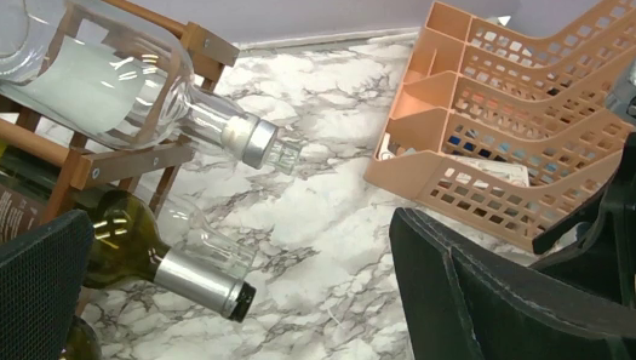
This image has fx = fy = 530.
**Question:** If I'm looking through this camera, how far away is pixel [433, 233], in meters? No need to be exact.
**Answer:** 0.12

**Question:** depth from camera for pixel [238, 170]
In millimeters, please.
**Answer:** 630

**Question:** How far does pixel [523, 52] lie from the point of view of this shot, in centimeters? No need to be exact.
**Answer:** 84

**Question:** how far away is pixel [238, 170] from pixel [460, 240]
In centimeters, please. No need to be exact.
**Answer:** 53

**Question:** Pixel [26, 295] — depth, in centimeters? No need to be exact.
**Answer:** 10

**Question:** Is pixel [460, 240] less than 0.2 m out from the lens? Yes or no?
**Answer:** Yes

